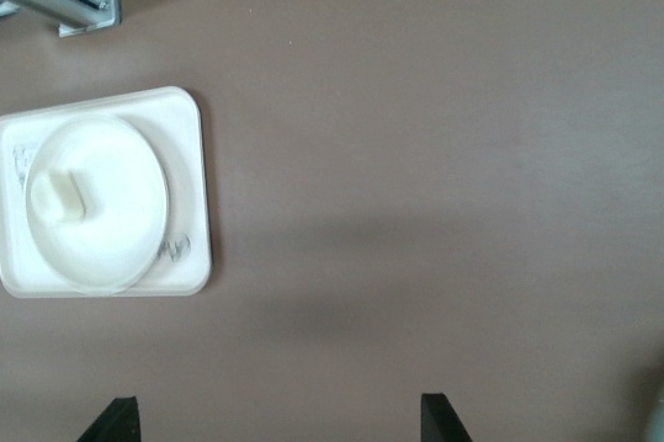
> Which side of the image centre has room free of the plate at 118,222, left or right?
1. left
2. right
2.
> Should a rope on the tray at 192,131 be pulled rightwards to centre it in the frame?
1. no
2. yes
2.
